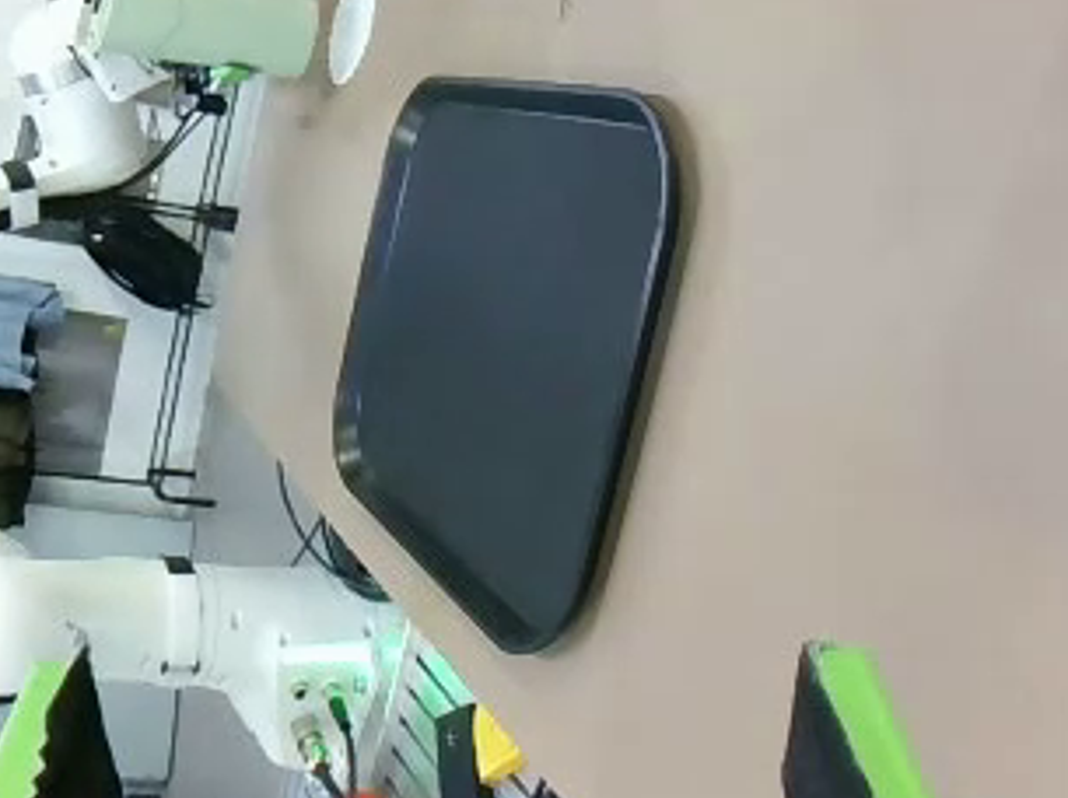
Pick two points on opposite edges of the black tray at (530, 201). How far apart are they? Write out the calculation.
True size: about 26.4 cm
Edge pixels: (447, 590), (555, 87)
Size in the image = sqrt((555 - 447)^2 + (590 - 87)^2) = 514 px
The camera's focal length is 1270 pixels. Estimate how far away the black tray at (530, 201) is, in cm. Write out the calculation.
Distance from the camera = focal length * true size / size in the image = 1270 * 26.4 / 514 = 65.2 cm
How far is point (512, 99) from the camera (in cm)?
67.1
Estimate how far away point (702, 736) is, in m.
0.46
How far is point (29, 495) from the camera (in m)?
4.38
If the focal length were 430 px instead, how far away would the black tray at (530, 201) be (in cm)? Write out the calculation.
Distance from the camera = focal length * true size / size in the image = 430 * 26.4 / 514 = 22.1 cm
